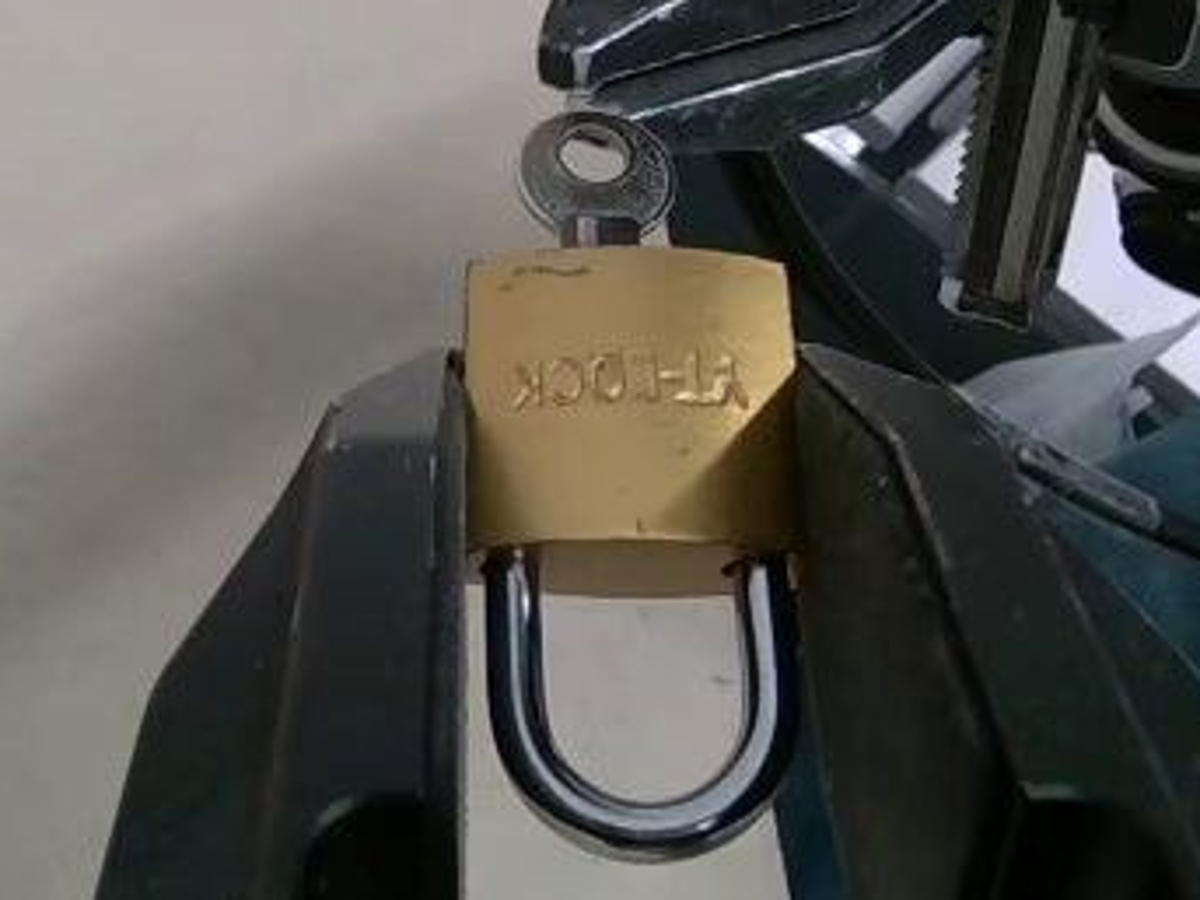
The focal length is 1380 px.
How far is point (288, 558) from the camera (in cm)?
7.7
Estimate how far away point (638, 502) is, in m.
0.09
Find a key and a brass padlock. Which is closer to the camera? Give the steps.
Key: at (589, 169), depth ≈ 11.8 cm
Brass padlock: at (627, 439), depth ≈ 9.6 cm
Compare the depths: 9.6 < 11.8
Answer: brass padlock
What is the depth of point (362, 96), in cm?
40.8
